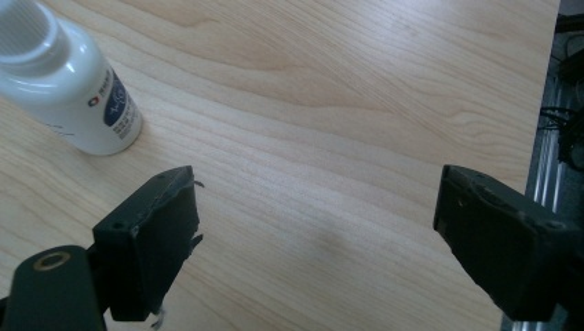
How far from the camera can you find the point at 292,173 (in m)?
0.142

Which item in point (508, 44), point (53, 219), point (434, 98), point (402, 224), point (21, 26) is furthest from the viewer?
point (508, 44)

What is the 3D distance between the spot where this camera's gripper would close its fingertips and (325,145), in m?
0.042

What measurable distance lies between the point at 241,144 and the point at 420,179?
92 mm

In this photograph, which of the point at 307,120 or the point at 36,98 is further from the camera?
the point at 307,120

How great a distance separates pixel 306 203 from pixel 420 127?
78mm

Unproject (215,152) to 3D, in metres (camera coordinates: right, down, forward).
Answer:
(-0.035, -0.006, 0.139)

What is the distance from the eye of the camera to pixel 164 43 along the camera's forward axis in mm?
151

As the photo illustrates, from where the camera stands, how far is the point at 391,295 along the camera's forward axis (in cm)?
13.3

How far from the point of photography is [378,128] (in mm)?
158

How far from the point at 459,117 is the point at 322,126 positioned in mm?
82

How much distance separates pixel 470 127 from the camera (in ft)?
0.555

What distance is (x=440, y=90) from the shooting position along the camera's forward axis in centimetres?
17.3

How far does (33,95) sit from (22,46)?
1.5cm

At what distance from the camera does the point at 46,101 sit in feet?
0.282

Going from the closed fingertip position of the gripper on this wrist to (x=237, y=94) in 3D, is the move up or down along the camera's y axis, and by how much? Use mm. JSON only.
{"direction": "up", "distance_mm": 42}

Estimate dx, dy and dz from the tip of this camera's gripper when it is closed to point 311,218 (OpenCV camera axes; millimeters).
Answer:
(1, 18, 25)

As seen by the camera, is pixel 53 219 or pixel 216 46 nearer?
pixel 53 219

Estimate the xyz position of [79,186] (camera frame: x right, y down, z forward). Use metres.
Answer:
(-0.089, 0.009, 0.124)

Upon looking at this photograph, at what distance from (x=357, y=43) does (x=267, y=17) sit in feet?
0.174

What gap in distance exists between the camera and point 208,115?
0.144m

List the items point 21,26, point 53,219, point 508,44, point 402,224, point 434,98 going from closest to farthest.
point 21,26 < point 53,219 < point 402,224 < point 434,98 < point 508,44

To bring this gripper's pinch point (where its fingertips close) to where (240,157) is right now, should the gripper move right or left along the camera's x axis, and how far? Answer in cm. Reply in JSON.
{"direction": "left", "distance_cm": 3.3}

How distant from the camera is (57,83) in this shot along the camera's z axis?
0.085m

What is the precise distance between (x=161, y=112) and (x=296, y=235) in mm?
85

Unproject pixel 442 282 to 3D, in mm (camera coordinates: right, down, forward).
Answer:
(71, 55, 139)

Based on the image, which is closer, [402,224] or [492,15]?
[402,224]
